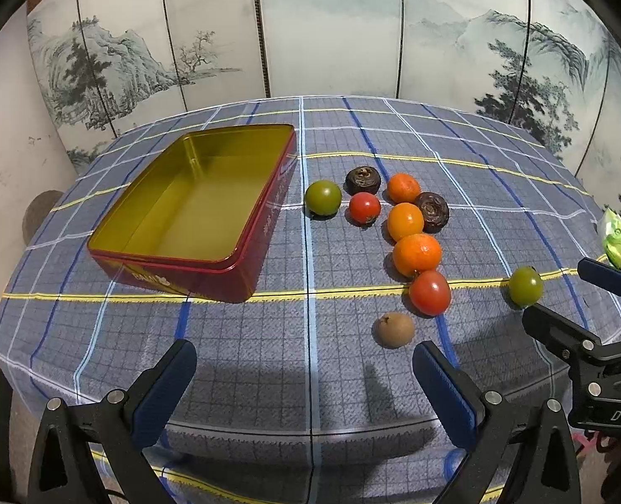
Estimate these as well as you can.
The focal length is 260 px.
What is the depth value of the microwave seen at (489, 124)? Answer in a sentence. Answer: The camera can't see the microwave from here.
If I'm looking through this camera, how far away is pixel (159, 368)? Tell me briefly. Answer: Estimated at 0.074 metres.
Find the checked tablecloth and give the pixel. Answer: (261, 360)
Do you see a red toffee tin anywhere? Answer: yes
